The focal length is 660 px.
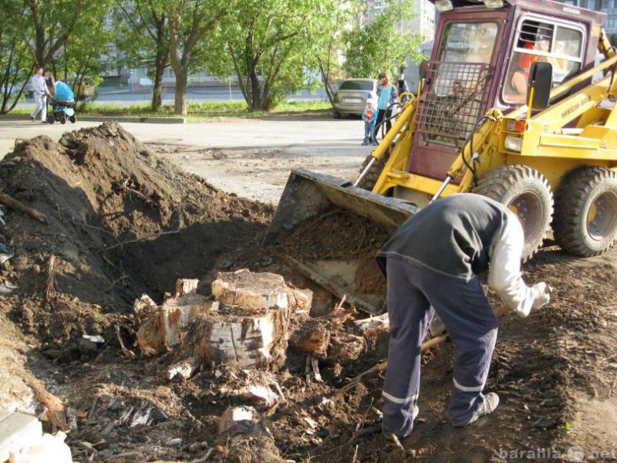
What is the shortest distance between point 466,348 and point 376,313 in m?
2.28

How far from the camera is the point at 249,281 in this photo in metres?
5.41

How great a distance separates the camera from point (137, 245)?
7203 millimetres

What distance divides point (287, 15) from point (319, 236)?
20715mm

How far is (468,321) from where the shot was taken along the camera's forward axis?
3.70m

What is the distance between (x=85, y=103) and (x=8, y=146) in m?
15.3

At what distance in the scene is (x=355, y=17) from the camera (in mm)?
33844

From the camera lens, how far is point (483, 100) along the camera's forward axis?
6.65m

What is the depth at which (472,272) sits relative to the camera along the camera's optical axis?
12.2ft

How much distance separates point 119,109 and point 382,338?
26001 mm

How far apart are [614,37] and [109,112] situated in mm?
22905

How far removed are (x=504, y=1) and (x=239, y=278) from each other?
3.78 metres

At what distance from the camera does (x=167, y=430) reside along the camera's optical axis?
4094mm

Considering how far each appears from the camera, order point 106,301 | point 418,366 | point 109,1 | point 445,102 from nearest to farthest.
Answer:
1. point 418,366
2. point 106,301
3. point 445,102
4. point 109,1

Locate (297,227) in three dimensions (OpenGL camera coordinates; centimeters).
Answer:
(-12, 5, -715)

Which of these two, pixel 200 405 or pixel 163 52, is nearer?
pixel 200 405

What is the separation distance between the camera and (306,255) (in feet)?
22.7

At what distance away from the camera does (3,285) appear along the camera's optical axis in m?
5.51

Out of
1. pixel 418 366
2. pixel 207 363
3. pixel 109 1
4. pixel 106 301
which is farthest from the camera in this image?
pixel 109 1

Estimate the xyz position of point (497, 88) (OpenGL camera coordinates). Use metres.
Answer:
(1.89, 1.43, -6.57)

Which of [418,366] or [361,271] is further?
[361,271]

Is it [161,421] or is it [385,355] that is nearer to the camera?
[161,421]

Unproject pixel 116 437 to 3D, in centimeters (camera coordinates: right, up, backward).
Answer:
(-116, -125, -397)
